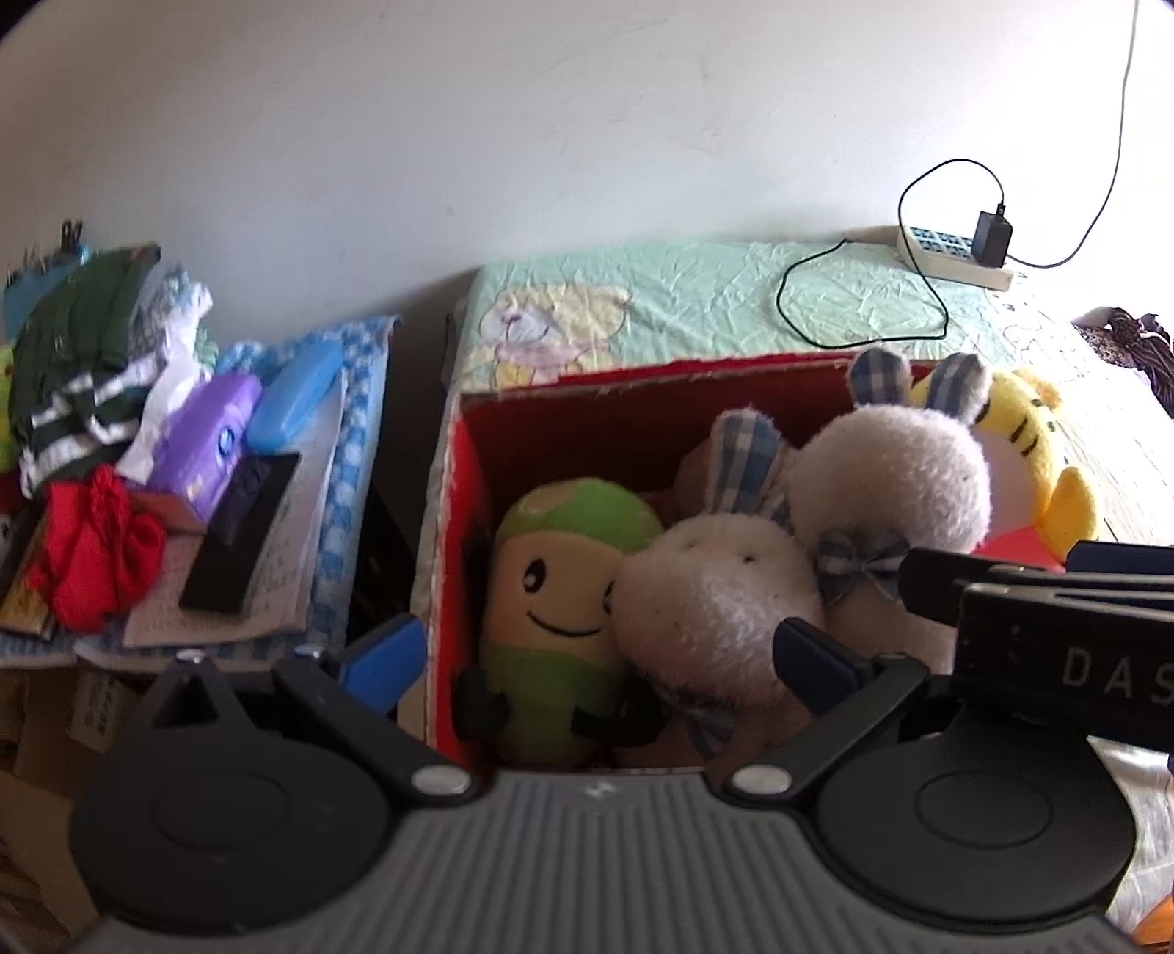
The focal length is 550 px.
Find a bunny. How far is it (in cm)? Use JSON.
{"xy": [698, 604], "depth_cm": 16.4}
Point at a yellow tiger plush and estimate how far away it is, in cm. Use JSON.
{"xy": [1041, 492], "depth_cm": 18.1}
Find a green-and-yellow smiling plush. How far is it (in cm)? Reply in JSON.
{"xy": [552, 660], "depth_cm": 19.8}
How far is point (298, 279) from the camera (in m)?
0.582
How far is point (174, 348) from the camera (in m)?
0.412
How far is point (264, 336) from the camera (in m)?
0.632
